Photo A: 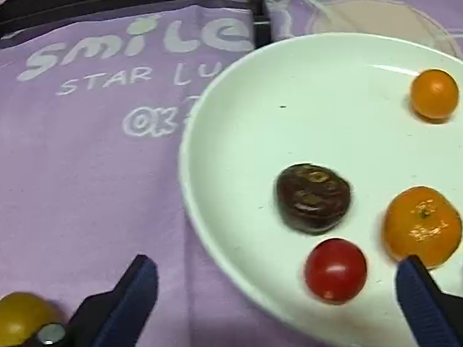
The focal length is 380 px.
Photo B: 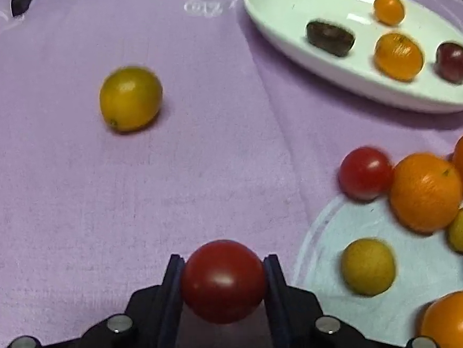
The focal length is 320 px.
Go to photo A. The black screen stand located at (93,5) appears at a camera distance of 34.3 centimeters.
